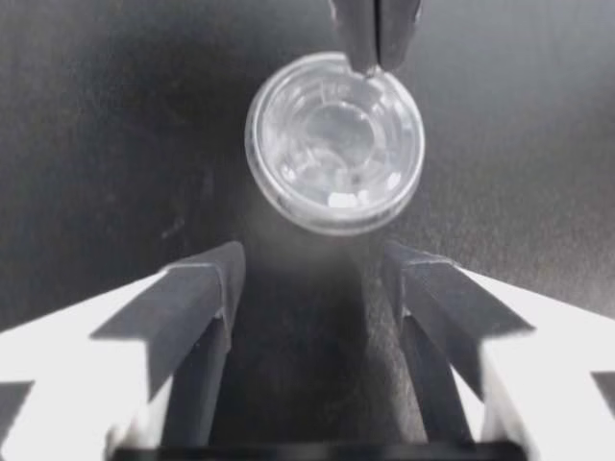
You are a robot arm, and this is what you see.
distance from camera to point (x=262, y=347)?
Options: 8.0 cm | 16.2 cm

16.2 cm

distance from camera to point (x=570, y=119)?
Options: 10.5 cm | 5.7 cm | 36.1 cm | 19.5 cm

19.5 cm

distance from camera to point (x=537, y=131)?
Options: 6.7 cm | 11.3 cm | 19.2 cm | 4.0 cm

19.2 cm

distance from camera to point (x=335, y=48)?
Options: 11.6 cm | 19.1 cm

19.1 cm

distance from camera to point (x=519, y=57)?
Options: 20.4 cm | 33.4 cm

20.4 cm

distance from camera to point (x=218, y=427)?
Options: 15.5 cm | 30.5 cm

15.5 cm

